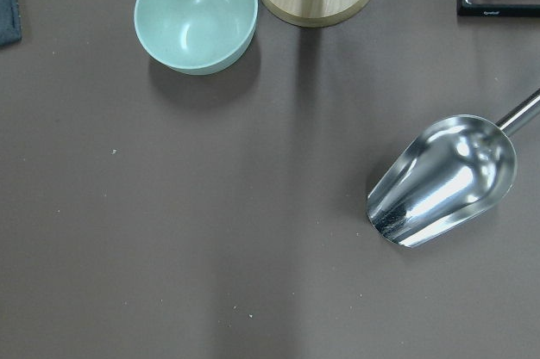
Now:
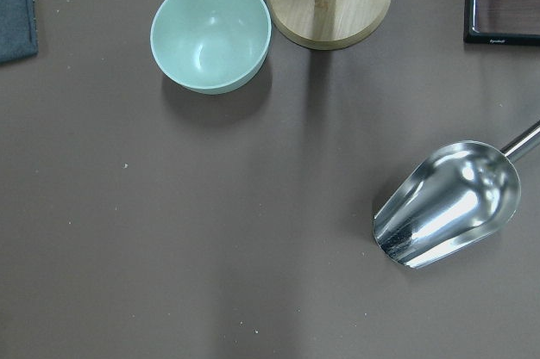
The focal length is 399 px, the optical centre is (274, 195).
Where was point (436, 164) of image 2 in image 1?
[429, 141]
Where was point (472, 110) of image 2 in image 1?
[466, 85]
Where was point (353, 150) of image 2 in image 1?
[345, 129]
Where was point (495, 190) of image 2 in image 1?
[491, 165]
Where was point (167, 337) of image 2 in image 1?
[161, 324]
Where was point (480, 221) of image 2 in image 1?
[476, 197]
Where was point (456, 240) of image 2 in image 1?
[451, 218]
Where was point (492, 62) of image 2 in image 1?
[486, 34]
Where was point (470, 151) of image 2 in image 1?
[465, 126]
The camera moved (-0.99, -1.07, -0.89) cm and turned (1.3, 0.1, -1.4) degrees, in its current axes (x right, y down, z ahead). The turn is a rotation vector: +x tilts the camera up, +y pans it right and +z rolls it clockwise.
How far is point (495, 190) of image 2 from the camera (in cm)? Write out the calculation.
Same point in image 1: (491, 165)
Lens distortion: small
With the camera's turn undone = (491, 165) rotated by (-1.3, -0.1, 1.4) degrees = (490, 179)
Parallax in y = 179 - 190 = -11 px
Pixels from centre = 179 - 195 = -16 px
Depth = (focal length * move down - pixels from centre * move ahead) / parallax = (399 * (-1.07) - (-16) * (-0.89)) / (-11) = (-426.93 - 14.24) / (-11) = -441.17 / (-11) = 40.1 cm
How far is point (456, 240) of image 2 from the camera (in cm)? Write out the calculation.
Same point in image 1: (451, 218)
Lens distortion: small
With the camera's turn undone = (451, 218) rotated by (-1.3, -0.1, 1.4) degrees = (450, 231)
Parallax in y = 231 - 240 = -9 px, too small to triangulate
Depth ~ 40.2 cm
